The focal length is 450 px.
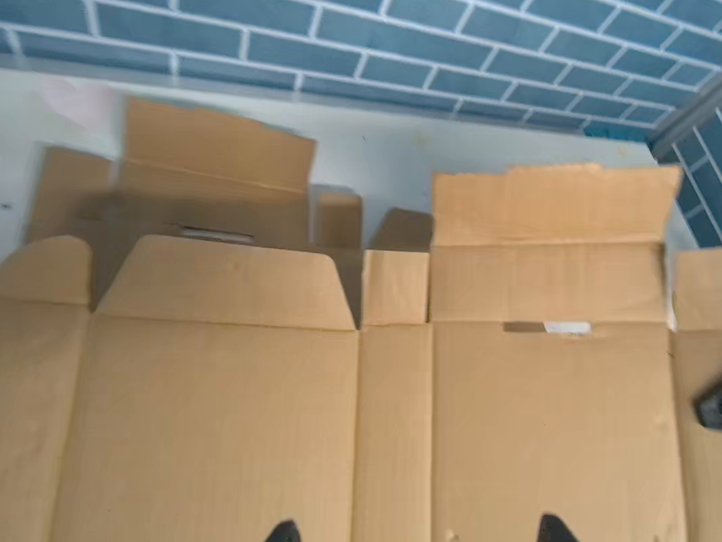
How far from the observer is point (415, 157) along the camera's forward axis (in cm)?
52.9

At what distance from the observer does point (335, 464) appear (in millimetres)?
277

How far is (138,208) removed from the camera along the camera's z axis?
0.397 meters

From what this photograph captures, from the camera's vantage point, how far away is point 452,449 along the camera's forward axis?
0.918 ft

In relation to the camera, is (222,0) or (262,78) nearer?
(222,0)

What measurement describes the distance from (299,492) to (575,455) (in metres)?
0.168

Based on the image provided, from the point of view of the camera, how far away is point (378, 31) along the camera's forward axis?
487 millimetres

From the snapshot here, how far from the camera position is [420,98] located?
588mm

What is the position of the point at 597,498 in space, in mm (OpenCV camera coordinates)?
(145, 129, 258)

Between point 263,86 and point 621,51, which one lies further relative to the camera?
point 621,51

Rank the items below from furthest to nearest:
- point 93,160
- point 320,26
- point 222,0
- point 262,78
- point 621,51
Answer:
point 621,51 > point 262,78 > point 320,26 > point 222,0 > point 93,160

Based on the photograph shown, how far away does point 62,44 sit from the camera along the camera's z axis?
0.449 m

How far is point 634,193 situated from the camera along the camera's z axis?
0.267 metres

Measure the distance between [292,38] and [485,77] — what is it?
9.77 inches

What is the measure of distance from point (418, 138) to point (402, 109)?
0.057 m

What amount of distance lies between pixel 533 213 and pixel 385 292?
11.0 cm

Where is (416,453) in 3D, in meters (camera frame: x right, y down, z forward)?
(0.036, 0.107, 0.282)

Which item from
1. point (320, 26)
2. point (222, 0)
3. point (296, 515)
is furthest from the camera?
point (320, 26)

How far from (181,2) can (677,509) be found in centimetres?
52.8

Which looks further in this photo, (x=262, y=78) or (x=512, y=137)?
(x=512, y=137)

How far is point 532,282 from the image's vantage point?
0.293 meters

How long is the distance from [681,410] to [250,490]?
264 millimetres

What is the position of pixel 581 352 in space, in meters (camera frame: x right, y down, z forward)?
(0.144, 0.050, 0.278)
